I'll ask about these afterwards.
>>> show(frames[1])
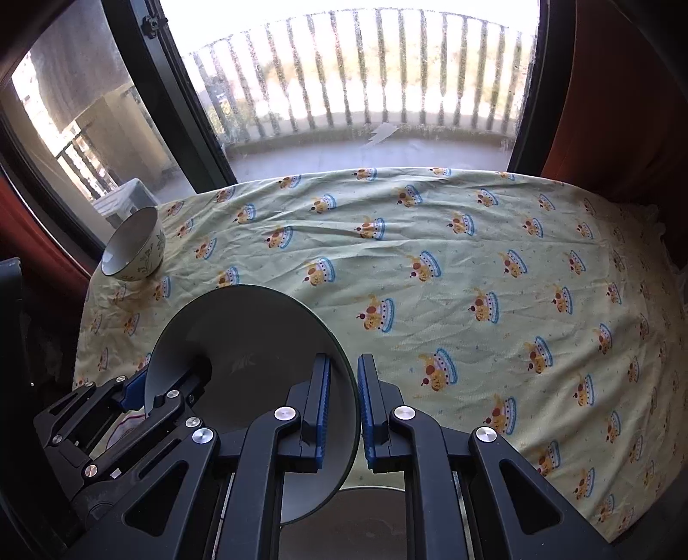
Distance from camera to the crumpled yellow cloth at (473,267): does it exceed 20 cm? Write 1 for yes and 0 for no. 1
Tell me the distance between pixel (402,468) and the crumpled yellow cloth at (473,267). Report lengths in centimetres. My estimate is 26.2 cm.
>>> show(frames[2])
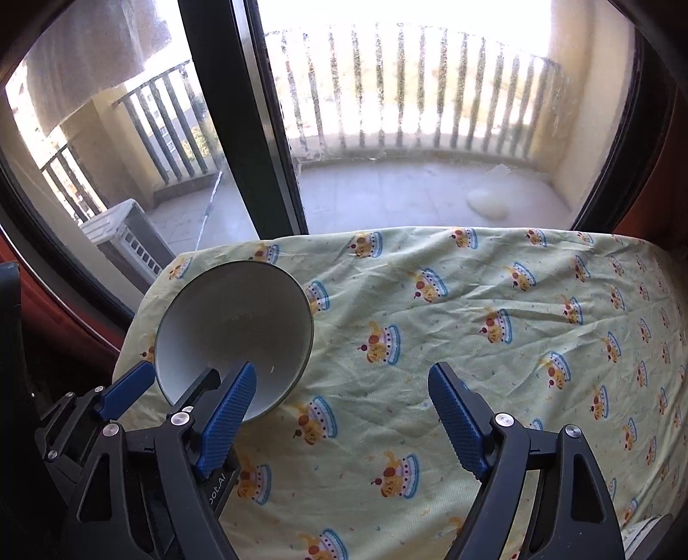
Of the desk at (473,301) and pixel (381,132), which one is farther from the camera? Pixel (381,132) is the farther one.
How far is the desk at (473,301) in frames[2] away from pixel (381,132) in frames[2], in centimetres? I'd say 31.3 cm.
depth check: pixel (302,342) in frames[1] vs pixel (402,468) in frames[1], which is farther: That would be pixel (302,342) in frames[1].
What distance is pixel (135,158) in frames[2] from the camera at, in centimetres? It's about 143.7 cm away.
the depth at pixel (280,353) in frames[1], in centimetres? I'd say 14.0 cm.
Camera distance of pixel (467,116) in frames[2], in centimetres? Roughly 33.2 cm.
